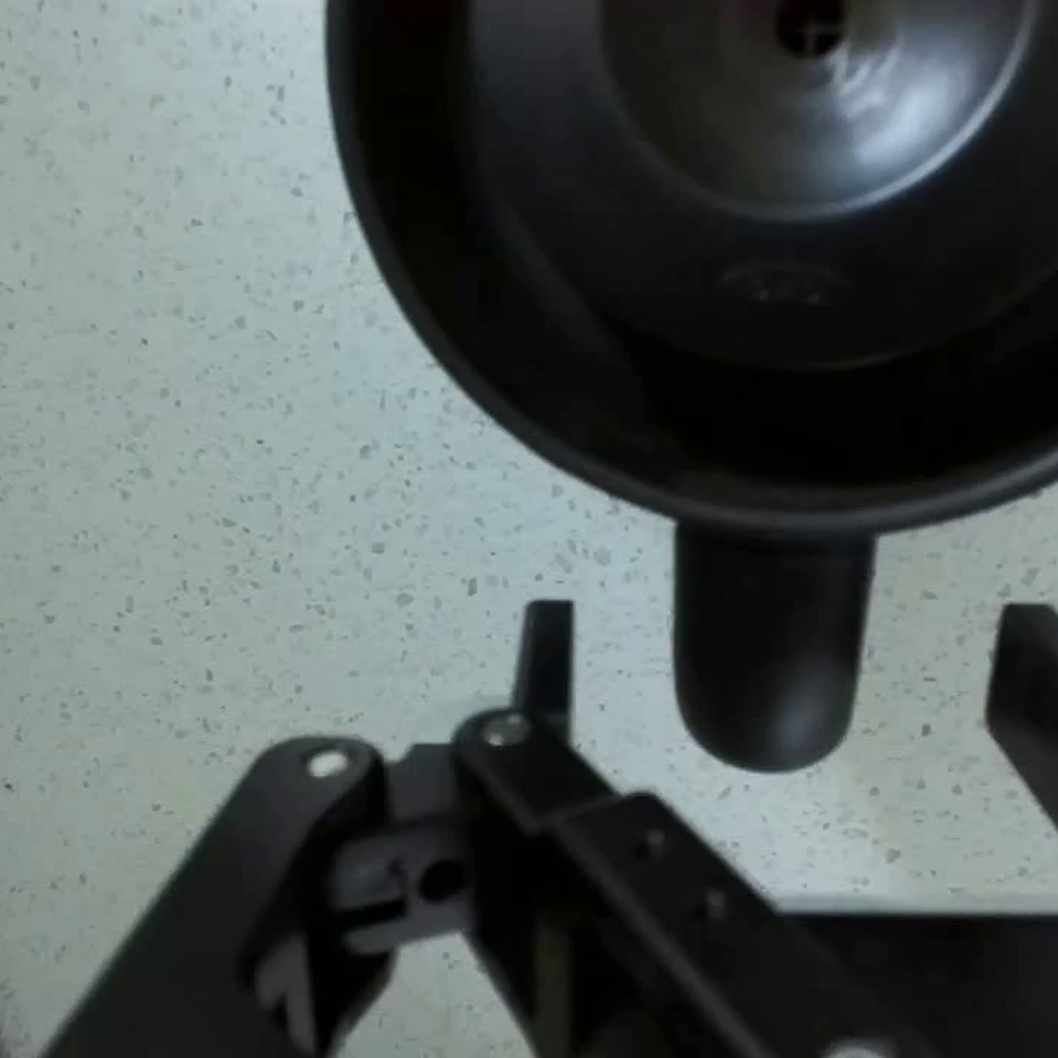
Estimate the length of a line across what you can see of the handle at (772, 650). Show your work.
Actual span: about 2.8 cm
Endpoints: (673, 645), (859, 655)
Span in pixels = sqrt((859 - 673)^2 + (655 - 645)^2) = 186 px
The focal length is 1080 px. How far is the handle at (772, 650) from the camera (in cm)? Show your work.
Distance = focal length * actual span / span in pixels = 1080 * 2.8 / 186 = 16.3 cm
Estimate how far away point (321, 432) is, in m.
0.34
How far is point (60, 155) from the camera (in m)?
0.35
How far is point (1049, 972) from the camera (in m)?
0.09
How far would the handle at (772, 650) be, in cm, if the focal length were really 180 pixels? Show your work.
Distance = focal length * actual span / span in pixels = 180 * 2.8 / 186 = 2.7 cm
